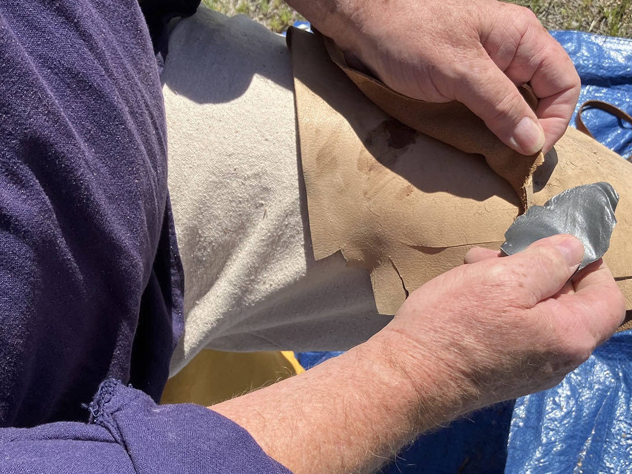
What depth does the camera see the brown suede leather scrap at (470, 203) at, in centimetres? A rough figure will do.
~41 cm
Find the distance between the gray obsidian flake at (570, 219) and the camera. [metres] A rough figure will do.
~0.39 m
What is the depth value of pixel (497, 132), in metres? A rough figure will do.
~0.41 m
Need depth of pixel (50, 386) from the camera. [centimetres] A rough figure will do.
~34 cm
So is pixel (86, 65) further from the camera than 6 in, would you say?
yes
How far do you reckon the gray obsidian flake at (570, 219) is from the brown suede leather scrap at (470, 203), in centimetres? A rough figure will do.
~6 cm
